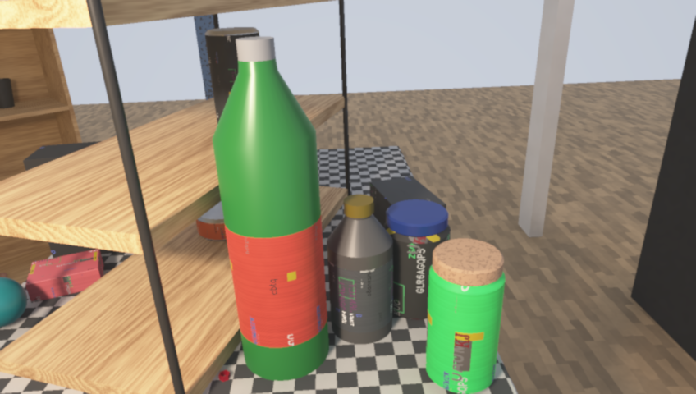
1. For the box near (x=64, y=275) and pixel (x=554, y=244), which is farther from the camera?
Pixel (x=554, y=244).
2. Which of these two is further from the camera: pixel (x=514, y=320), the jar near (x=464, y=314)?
Pixel (x=514, y=320).
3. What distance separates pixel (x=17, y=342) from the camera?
Roughly 0.511 metres.
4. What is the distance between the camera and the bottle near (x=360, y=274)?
Roughly 0.482 metres.
